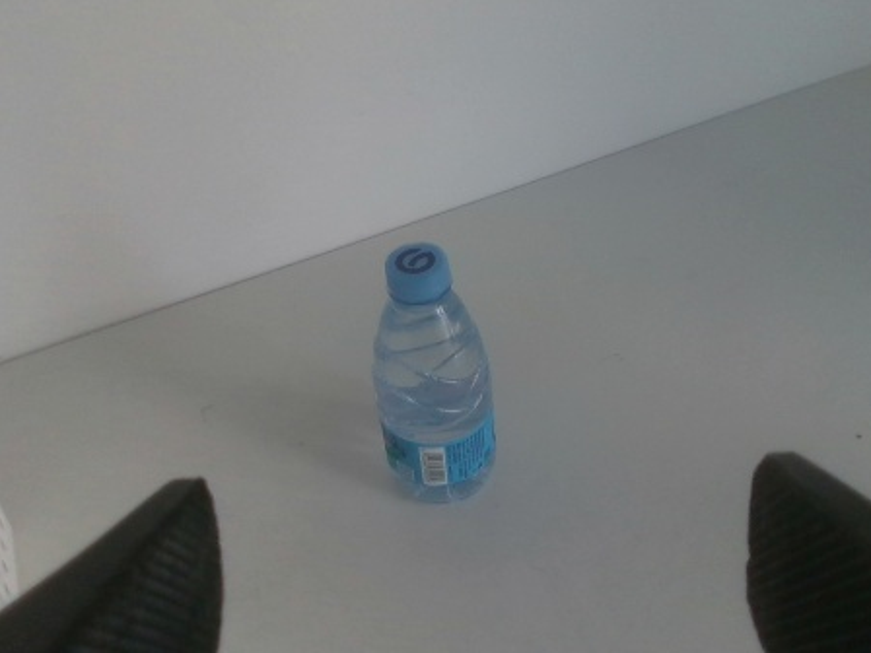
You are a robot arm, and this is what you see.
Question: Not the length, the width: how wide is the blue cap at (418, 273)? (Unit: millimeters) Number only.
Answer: 30

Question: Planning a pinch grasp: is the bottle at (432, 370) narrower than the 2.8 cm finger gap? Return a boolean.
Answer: False

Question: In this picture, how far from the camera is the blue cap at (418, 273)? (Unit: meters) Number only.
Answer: 0.422

